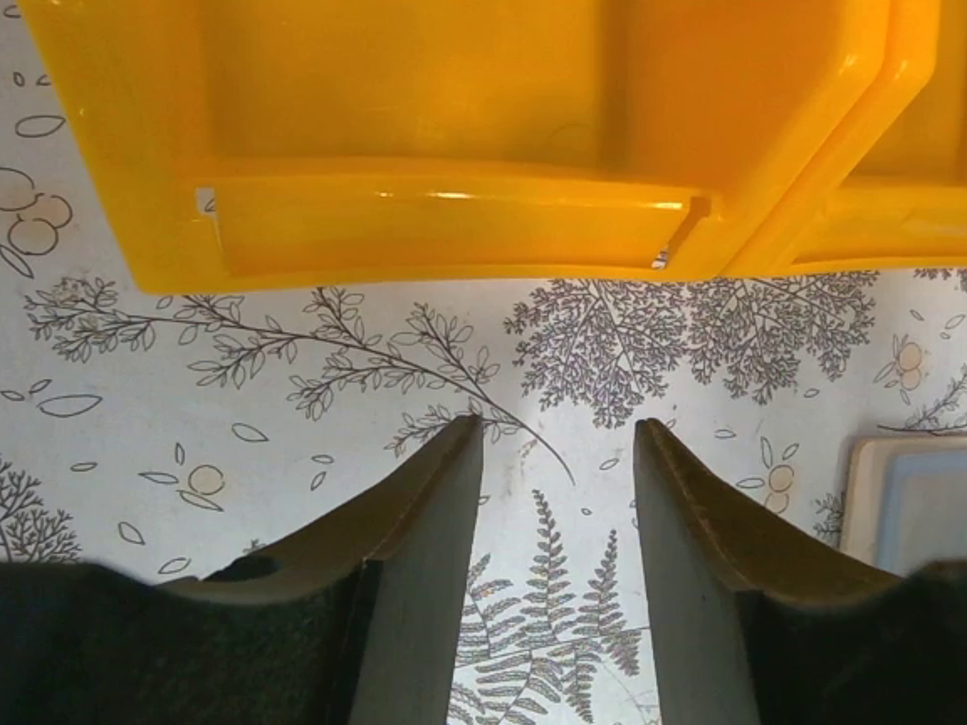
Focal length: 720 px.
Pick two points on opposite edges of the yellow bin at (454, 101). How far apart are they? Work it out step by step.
Actual span ≈ 11.8 cm
Edges: (64, 109), (852, 109)
Span in the image = 852 − 64 = 788 px
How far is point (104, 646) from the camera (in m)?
0.033
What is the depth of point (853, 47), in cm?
11.4
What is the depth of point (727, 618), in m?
0.064
